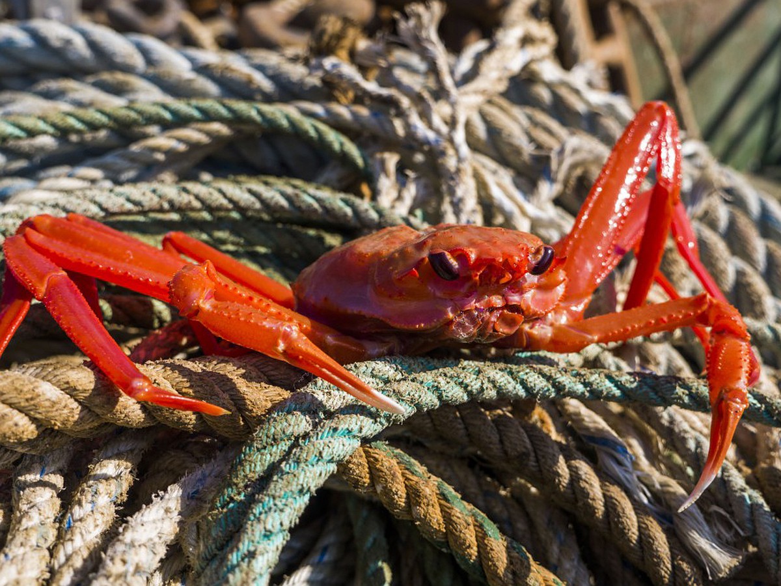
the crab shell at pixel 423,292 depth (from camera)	15.9 inches
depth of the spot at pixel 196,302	15.4 inches
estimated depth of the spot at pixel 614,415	17.9 inches
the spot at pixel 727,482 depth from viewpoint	16.8 inches
